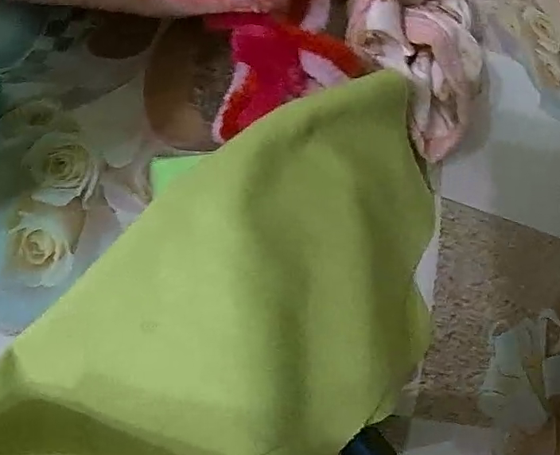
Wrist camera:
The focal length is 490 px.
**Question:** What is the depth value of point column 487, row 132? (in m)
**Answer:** Looks like 0.152 m.

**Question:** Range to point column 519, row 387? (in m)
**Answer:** Estimated at 0.134 m.

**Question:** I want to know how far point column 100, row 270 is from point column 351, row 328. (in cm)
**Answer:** roughly 5.5 cm

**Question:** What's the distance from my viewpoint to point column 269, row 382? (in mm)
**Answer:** About 90 mm from the camera.

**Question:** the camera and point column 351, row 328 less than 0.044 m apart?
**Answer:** No.

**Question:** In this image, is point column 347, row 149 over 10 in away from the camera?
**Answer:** No.

